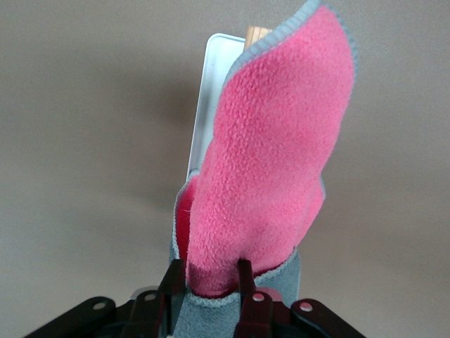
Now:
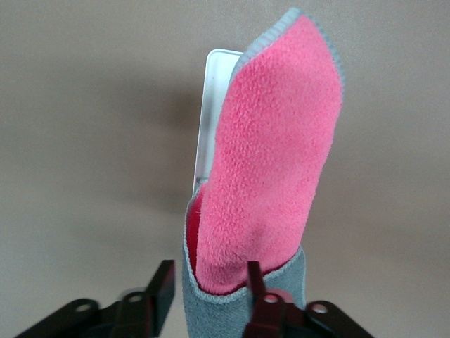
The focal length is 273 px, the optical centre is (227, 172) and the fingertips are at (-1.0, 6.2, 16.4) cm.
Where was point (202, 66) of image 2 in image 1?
[202, 51]
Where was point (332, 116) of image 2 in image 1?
[342, 114]
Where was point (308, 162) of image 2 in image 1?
[319, 162]
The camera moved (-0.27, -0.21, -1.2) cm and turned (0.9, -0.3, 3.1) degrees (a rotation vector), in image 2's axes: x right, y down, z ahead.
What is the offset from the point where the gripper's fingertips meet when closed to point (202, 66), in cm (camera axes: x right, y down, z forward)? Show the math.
Match in image 1: (202, 51)
Lens distortion: small
Without the rotation = (202, 51) rotated by (-0.9, 0.3, -3.1) degrees = (197, 58)
Shift in y = 58 - 66 = -8 px, too small to triangulate
Estimated depth ~ 23.9 cm
Right of the camera = (x - centre x) * depth / focal length = (202 - 227) * 23.9 / 273 = -2.2 cm
Down from the camera = (y - centre y) * depth / focal length = (66 - 172) * 23.9 / 273 = -9.3 cm
From the fingertips = (right, down, depth) - fingertips = (-2.2, -9.3, 23.9) - (-1.0, 6.2, 16.4) = (-1.2, -15.5, 7.5) cm
Between the fingers? no
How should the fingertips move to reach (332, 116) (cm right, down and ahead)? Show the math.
Match in image 1: (342, 114)
Lens distortion: small
Without the rotation = (342, 114) rotated by (-0.9, 0.3, -3.1) degrees = (340, 112)
Shift in x = 340 - 332 = 8 px, too small to triangulate
Estimated depth ~ 14.5 cm
Right of the camera = (x - centre x) * depth / focal length = (332 - 227) * 14.5 / 273 = 5.6 cm
Down from the camera = (y - centre y) * depth / focal length = (116 - 172) * 14.5 / 273 = -3.0 cm
From the fingertips = (right, down, depth) - fingertips = (5.6, -3.0, 14.5) - (-1.0, 6.2, 16.4) = (6.6, -9.2, -1.9) cm
Between the fingers? no
